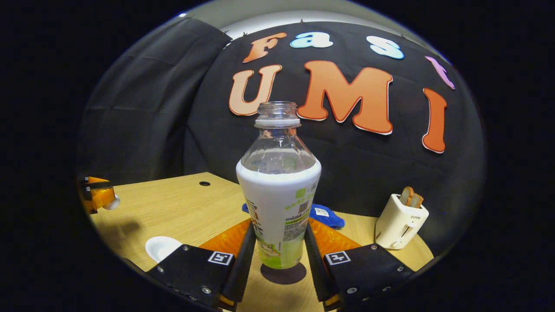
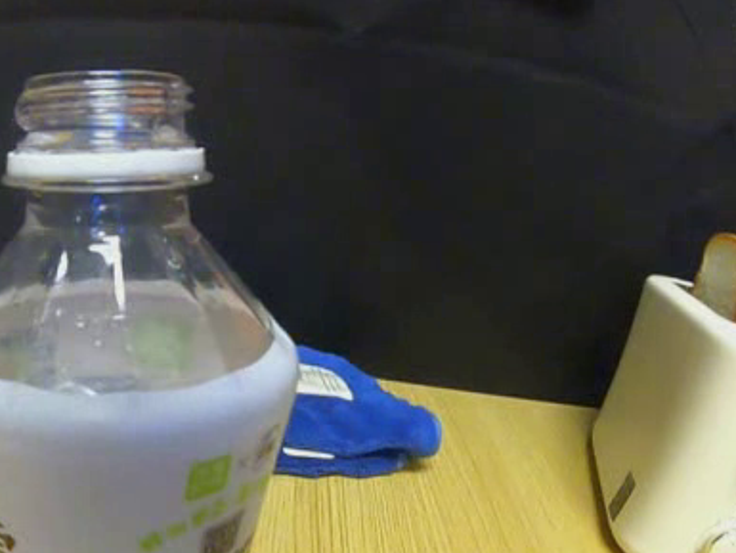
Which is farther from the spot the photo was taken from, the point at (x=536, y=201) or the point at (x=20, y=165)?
The point at (x=536, y=201).
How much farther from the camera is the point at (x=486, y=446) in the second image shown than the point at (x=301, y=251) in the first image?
21.1 centimetres.
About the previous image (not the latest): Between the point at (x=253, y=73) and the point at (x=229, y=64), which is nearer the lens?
The point at (x=253, y=73).
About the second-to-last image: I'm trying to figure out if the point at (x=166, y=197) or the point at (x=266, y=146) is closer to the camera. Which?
The point at (x=266, y=146).
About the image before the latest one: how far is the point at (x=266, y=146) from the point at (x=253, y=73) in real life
About 58.0 centimetres.
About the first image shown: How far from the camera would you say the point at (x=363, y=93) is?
About 30.3 centimetres.
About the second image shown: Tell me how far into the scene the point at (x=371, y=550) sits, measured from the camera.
About 22.4 centimetres.
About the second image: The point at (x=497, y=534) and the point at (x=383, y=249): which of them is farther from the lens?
The point at (x=383, y=249).
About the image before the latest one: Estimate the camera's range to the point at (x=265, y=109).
About 7.8 centimetres.
